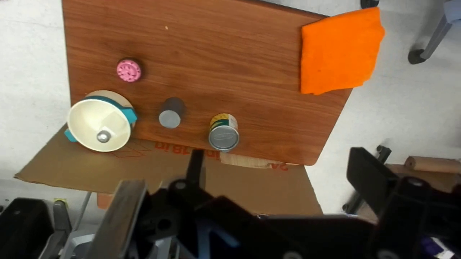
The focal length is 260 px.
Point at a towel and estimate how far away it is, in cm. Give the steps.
Position in the image: (340, 52)
Opposite edges: (300, 60), (379, 44)
Apparent span = sqrt((379 - 300)^2 + (60 - 44)^2) = 81 px
True span ≈ 15.5 cm
Distance from the camera = focal length * true span / apparent span = 260 * 15.5 / 81 = 49.8 cm
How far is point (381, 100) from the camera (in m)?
1.433
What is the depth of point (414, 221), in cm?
8.6
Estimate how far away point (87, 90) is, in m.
0.577
